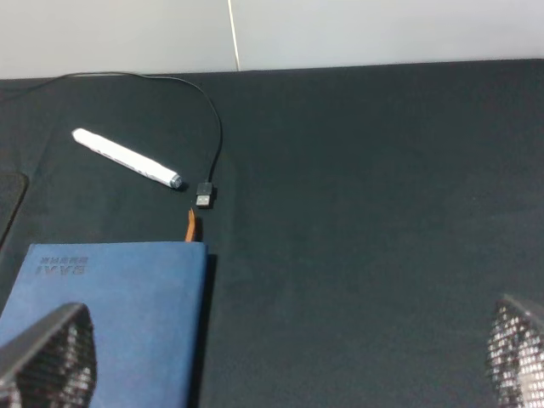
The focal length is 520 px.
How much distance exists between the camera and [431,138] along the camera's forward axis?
54.9 cm

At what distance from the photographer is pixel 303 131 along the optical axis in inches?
22.59

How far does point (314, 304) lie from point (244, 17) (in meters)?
0.361

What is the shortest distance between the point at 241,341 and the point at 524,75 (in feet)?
1.490

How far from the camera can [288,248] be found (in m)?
0.466

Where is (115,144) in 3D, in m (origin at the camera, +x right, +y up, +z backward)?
(-0.170, 0.066, -0.558)

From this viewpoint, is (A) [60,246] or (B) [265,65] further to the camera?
(B) [265,65]

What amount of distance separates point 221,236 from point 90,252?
0.114m

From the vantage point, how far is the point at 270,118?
0.593 m

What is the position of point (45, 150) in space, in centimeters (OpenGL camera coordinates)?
(-25.4, 6.2, -58.1)

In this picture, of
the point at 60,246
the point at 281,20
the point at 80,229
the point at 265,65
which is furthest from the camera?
the point at 265,65

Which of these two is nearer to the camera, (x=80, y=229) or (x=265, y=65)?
(x=80, y=229)

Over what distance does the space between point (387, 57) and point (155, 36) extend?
28.5 centimetres

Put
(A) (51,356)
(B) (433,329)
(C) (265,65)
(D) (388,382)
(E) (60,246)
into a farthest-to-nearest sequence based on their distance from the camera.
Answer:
(C) (265,65) > (E) (60,246) > (B) (433,329) > (D) (388,382) > (A) (51,356)

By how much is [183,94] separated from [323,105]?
173mm

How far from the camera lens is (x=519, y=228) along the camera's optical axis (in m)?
0.462

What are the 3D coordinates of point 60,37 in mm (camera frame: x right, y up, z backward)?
(-260, 205, -640)

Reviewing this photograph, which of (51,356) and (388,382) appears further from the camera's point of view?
(388,382)

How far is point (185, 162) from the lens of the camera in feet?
1.810

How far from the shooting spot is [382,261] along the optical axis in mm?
450

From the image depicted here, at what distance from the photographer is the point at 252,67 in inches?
26.09

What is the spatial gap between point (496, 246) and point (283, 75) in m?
0.333

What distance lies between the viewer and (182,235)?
19.06 inches
